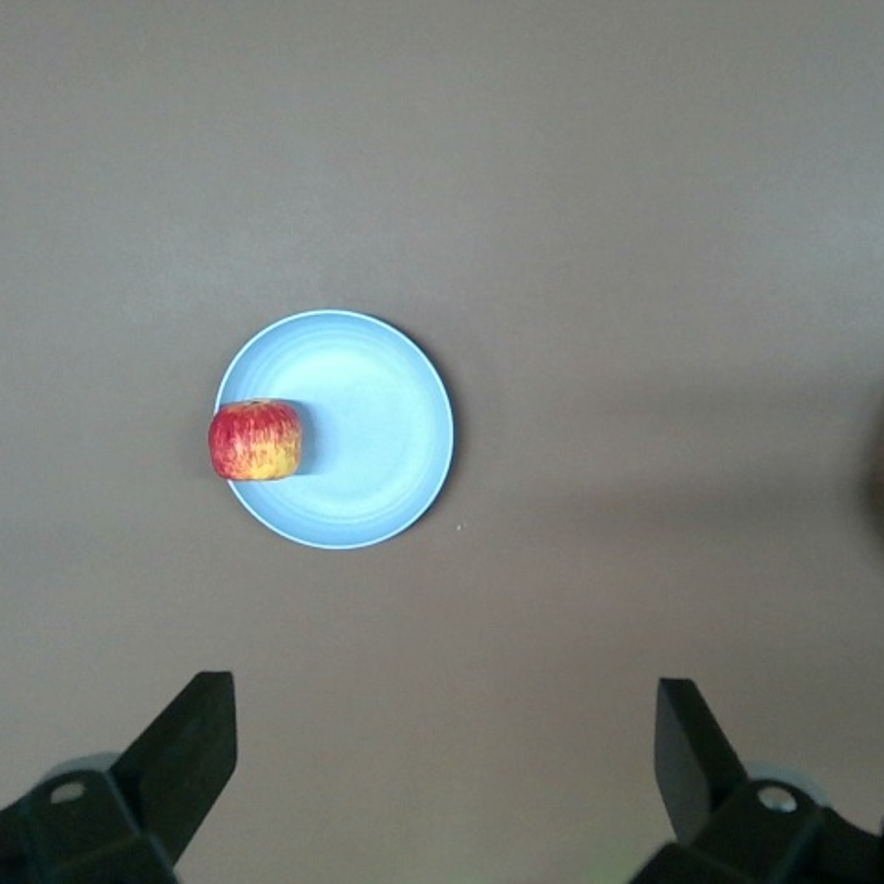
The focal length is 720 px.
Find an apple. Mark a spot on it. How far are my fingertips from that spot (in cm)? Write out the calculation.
Where the fingertips would meet: at (447, 719), depth ~ 16.4 cm
Apple: at (256, 442), depth ~ 54.7 cm
Forward = object depth - fingertip depth = 54.7 - 16.4 = 38.3 cm
Right of the fingertips ~ -17.0 cm
Down from the fingertips ~ -6.8 cm
Distance = sqrt(forward**2 + right**2 + down**2) = sqrt(38.3**2 + (-17.0)**2 + (-6.8)**2) = 42.5 cm
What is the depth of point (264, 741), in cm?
66.9
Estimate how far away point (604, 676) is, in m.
0.644
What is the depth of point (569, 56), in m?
0.556
